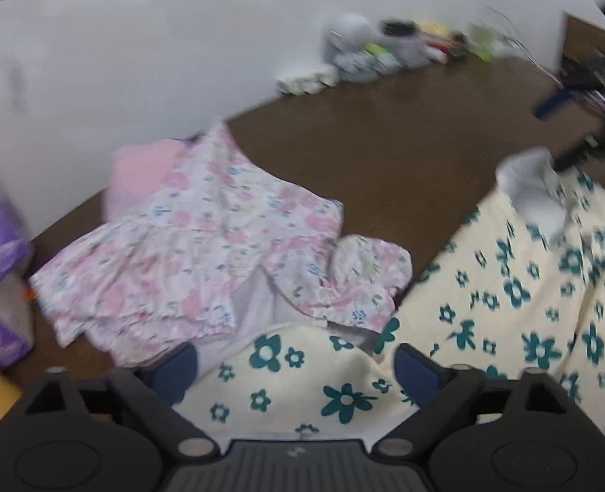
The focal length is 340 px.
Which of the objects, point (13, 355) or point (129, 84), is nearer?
point (13, 355)

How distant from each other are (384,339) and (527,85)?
0.703 metres

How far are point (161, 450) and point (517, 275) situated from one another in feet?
0.942

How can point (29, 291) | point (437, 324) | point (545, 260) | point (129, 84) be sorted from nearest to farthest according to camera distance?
point (437, 324) < point (545, 260) < point (29, 291) < point (129, 84)

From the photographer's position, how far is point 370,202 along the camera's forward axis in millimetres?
339

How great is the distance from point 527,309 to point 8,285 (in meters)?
0.497

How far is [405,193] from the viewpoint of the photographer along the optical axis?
344mm

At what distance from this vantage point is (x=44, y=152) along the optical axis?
1.222ft

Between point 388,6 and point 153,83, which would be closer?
point 153,83

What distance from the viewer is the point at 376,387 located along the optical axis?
0.186m

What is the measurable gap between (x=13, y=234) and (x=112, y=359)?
0.158 m

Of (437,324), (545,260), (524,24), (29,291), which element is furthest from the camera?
(524,24)

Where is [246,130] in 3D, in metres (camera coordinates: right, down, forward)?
(-0.084, -0.175, 0.490)

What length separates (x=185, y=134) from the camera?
51.3cm

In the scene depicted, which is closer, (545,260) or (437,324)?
(437,324)

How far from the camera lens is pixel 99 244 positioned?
27.4 cm

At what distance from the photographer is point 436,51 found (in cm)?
64.7

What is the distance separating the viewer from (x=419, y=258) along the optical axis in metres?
0.283

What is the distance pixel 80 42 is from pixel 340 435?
534mm

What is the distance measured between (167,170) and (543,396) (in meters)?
0.363

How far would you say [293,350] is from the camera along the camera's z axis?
0.676 feet

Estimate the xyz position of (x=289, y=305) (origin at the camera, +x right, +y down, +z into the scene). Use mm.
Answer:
(-10, 43, 242)

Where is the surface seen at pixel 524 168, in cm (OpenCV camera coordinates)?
(23.5, -8.6, 29.9)
